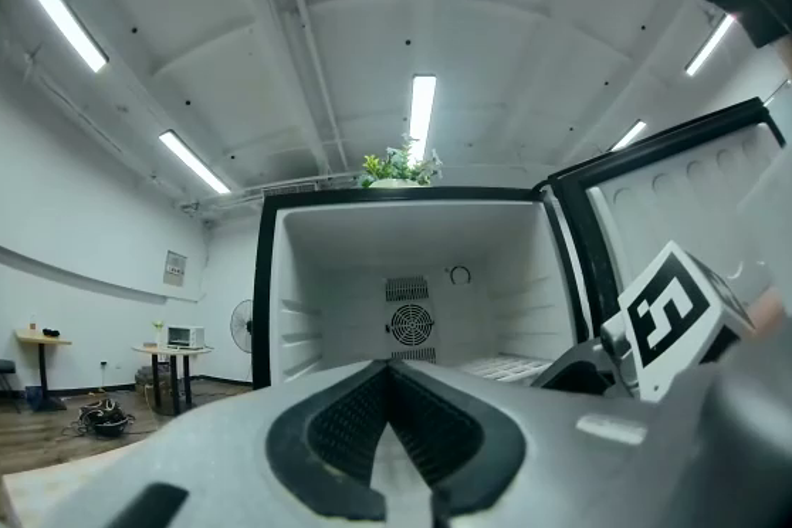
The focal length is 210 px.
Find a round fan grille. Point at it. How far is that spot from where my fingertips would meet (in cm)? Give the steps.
Where the fingertips would meet: pixel (391, 357), depth ≈ 11.0 cm
Round fan grille: pixel (412, 322), depth ≈ 41.5 cm
Forward = object depth - fingertip depth = 41.5 - 11.0 = 30.5 cm
Right of the fingertips ≈ 6.3 cm
Down from the fingertips ≈ 7.5 cm
Distance = √(forward² + right² + down²) = √(30.5² + 6.3² + 7.5²) = 32.0 cm
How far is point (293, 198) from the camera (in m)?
0.257
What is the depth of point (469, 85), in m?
2.180
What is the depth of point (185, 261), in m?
3.106
